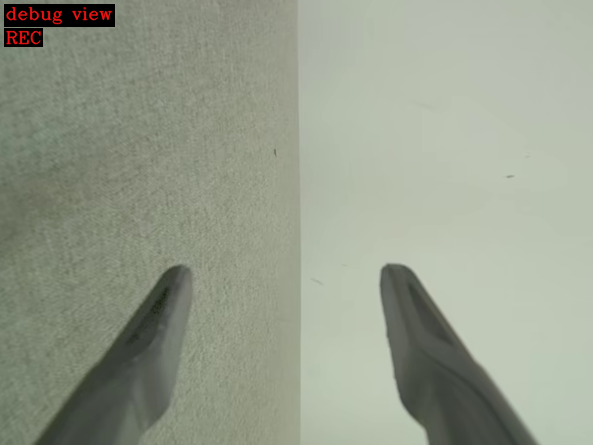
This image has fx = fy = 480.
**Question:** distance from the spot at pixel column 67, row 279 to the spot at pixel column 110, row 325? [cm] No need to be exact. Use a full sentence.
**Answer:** The spot at pixel column 67, row 279 and the spot at pixel column 110, row 325 sit about 3 centimetres from each other.

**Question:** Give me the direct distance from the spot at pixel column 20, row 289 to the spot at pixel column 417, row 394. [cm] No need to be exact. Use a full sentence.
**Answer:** The distance separating the spot at pixel column 20, row 289 and the spot at pixel column 417, row 394 is roughly 10 centimetres.

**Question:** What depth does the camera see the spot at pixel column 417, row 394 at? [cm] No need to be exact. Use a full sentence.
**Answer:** The depth of the spot at pixel column 417, row 394 is 8 centimetres.

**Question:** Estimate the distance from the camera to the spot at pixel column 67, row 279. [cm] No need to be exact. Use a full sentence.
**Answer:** In this image, the depth of the spot at pixel column 67, row 279 is roughly 14 centimetres.

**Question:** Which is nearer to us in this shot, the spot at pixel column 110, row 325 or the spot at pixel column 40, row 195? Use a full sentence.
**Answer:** In the comparison between the spot at pixel column 110, row 325 and the spot at pixel column 40, row 195, the closer to the camera is the spot at pixel column 40, row 195.

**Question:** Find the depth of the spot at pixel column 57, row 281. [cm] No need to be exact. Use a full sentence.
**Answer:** Looking through the camera, the spot at pixel column 57, row 281 is about 13 centimetres away.

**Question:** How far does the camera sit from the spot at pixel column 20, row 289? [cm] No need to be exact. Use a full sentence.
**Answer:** The photo places the spot at pixel column 20, row 289 at a depth of 12 centimetres.

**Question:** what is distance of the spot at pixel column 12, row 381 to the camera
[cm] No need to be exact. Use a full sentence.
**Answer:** The spot at pixel column 12, row 381 is at a depth of 12 centimetres.

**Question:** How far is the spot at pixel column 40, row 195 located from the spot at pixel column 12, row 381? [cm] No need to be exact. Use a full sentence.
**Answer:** The straight-line distance between the spot at pixel column 40, row 195 and the spot at pixel column 12, row 381 is 5 centimetres.

